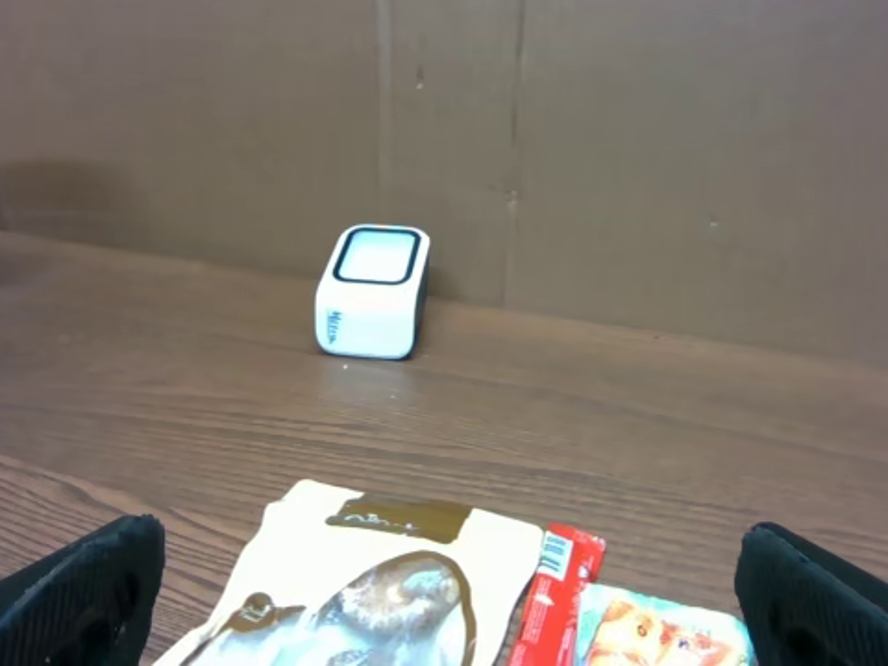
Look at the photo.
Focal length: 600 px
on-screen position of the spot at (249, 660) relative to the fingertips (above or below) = below
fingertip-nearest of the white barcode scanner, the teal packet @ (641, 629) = teal packet
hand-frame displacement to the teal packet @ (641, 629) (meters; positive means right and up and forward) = (0.07, -0.14, 0.09)
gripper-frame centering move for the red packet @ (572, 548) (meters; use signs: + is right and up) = (0.06, -0.17)
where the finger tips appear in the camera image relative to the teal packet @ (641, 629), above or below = above
